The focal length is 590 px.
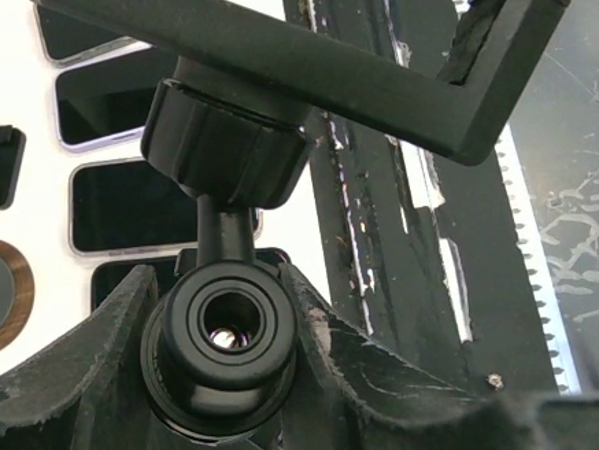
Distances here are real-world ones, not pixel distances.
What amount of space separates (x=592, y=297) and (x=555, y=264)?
0.099ft

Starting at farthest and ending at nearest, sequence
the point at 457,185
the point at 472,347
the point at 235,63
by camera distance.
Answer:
the point at 457,185
the point at 472,347
the point at 235,63

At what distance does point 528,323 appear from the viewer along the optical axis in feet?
1.373

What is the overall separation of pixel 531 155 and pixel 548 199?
1.34 inches

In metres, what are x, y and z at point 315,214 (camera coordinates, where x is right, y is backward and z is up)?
(0.011, -0.447, 0.008)

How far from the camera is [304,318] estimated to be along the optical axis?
0.107 metres

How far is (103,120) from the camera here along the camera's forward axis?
1.521ft

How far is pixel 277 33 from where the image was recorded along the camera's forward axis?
10.7 centimetres

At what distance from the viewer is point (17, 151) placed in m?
0.462

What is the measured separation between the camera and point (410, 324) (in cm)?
42.3

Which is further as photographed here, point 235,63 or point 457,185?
point 457,185

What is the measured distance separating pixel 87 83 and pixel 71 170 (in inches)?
2.97

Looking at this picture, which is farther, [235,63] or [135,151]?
[135,151]

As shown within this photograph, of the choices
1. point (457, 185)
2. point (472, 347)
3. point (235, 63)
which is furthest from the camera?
point (457, 185)

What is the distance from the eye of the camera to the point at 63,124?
18.28 inches

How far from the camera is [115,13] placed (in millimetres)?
107

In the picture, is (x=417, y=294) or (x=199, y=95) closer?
(x=199, y=95)

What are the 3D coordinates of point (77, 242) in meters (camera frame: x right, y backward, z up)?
(-0.171, -0.440, -0.013)

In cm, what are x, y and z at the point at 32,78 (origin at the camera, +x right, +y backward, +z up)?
(-23.2, -48.5, 12.7)

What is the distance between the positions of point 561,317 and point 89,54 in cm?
41.3

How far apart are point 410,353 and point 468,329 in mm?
41

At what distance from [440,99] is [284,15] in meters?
0.410

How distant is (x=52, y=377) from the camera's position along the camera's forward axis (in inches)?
2.99
